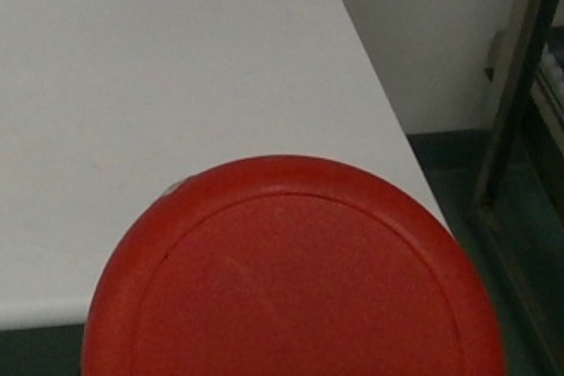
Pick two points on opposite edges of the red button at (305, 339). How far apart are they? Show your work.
True size ≈ 3.9 cm
Edge pixels: (84, 339), (501, 339)
Size in pixels = 501 - 84 = 417 px
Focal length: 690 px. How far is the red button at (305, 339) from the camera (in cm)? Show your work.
Distance from the camera = focal length * true size / size in pixels = 690 * 3.9 / 417 = 6.5 cm
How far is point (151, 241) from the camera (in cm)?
7.1
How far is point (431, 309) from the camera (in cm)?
6.5
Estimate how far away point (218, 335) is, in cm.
6.6
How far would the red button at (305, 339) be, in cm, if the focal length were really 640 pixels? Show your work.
Distance from the camera = focal length * true size / size in pixels = 640 * 3.9 / 417 = 6.0 cm
